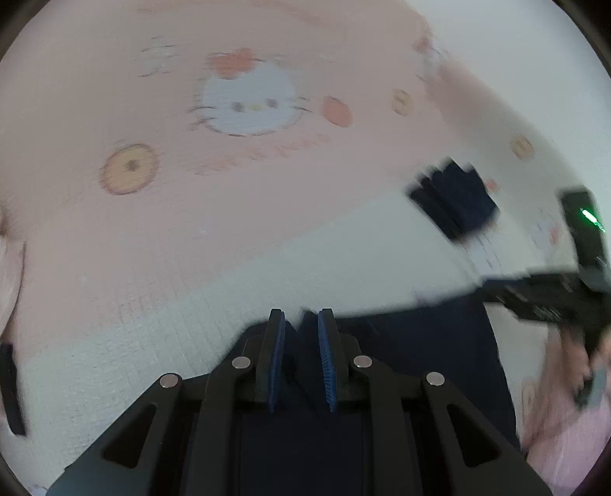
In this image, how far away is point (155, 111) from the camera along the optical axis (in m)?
0.201

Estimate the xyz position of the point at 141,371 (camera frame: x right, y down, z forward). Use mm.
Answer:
(-116, 87, 123)

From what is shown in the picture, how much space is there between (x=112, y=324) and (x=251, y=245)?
5.61 inches

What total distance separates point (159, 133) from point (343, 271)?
0.255m

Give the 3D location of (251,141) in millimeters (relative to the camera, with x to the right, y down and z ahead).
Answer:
(-70, -140, 285)

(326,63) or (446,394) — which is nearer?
(446,394)

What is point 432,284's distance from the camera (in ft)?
0.767

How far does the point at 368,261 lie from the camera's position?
23.2 centimetres

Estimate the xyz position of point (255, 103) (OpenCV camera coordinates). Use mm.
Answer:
(-67, -198, 277)

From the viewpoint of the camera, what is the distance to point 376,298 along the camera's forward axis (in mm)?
208

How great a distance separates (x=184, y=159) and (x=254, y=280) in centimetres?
16.9

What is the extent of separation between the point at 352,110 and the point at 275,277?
1.150ft

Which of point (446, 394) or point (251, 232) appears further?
point (251, 232)

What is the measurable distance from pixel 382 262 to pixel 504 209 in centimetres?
46.8

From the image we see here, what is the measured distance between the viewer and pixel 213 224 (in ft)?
0.712

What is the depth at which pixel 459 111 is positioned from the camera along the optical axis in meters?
0.441

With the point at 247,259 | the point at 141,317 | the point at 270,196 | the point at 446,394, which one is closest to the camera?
the point at 446,394

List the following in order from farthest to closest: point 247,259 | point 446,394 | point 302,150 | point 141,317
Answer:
point 302,150 > point 247,259 > point 141,317 > point 446,394

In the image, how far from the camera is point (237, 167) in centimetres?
27.1

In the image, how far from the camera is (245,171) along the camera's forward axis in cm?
27.2

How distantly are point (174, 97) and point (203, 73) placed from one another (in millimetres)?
46

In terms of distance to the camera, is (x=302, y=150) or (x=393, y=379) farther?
(x=302, y=150)

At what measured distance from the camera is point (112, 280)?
155mm
